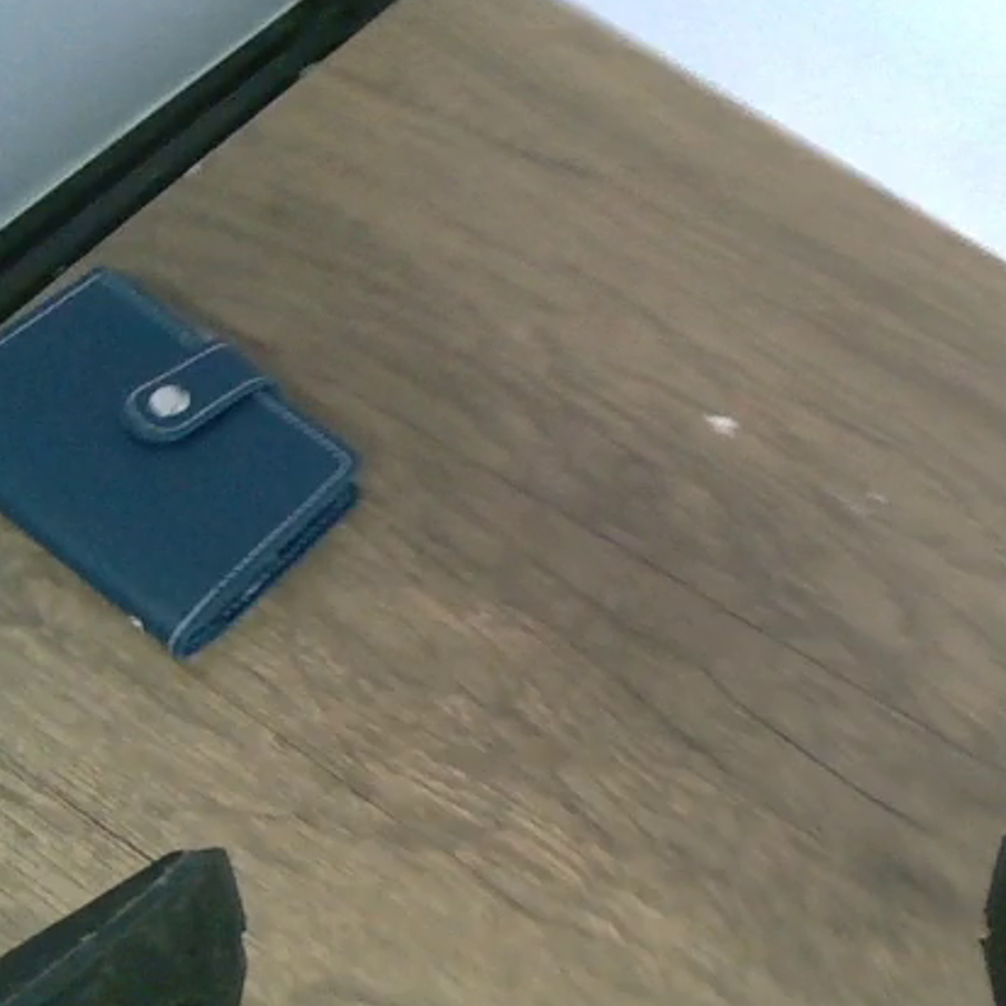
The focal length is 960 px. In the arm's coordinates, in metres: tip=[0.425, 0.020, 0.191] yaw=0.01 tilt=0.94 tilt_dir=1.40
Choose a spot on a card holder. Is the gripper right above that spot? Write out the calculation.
Card holder: pixel (103, 420)
Where the gripper would land: (450, 996)
Offset right in the picture ≈ -0.113 m
Offset up in the picture ≈ 0.148 m
Picture right, in the arm's axes = (cos(yaw), sin(yaw)) = (cos(0.01), sin(0.01)) = (1.000, 0.010)
Picture up, in the arm's axes = (-sin(yaw), cos(yaw)) = (-0.010, 1.000)
Move = offset right × picture right + offset up × picture up = -0.113 × (1.000, 0.010) + 0.148 × (-0.010, 1.000) = (-0.114, 0.147) m
Goal = tip + move = (0.425, 0.020) + (-0.114, 0.147) = (0.311, 0.167) m
Distance to move = √((-0.114)² + 0.147²) = 0.186 m
Lined up (within 0.02 m)? 0.186 ≥ 0.02, so no
